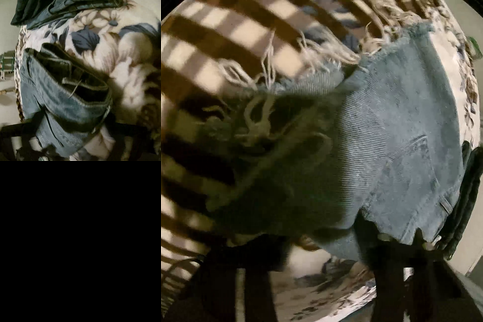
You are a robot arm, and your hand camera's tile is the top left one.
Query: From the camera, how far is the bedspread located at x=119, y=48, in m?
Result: 0.081 metres
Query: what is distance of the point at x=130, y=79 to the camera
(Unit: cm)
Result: 7.7 centimetres
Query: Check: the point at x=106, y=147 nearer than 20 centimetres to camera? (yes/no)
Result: yes
